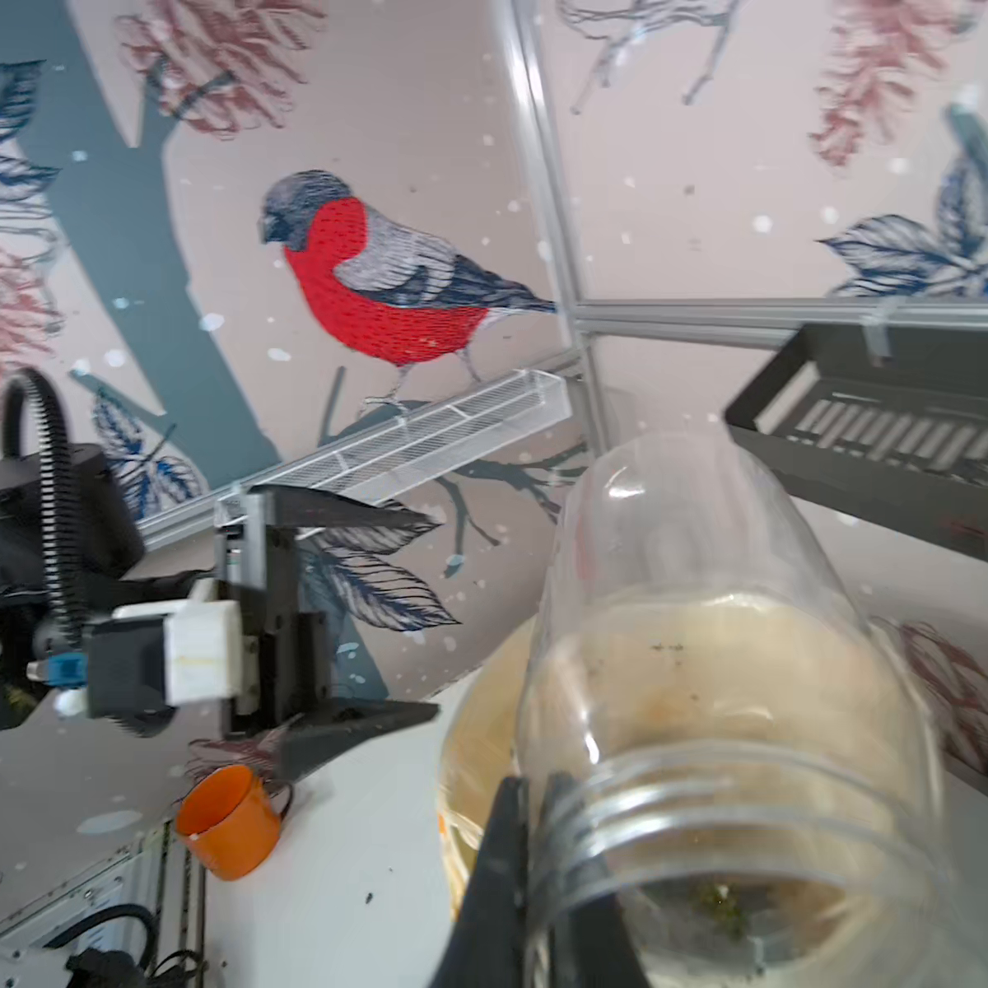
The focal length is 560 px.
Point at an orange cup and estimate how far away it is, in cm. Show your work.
Pixel: (230, 828)
Opposite edges: (200, 783), (262, 861)
Span in pixels = √((262 - 200)² + (861 - 783)²) = 100 px
Real span ≈ 11.5 cm
Distance from the camera = focal length × real span / span in pixels = 560 × 11.5 / 100 = 64.4 cm
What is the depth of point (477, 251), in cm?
76.0
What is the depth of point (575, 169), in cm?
73.3
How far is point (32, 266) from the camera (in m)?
0.560
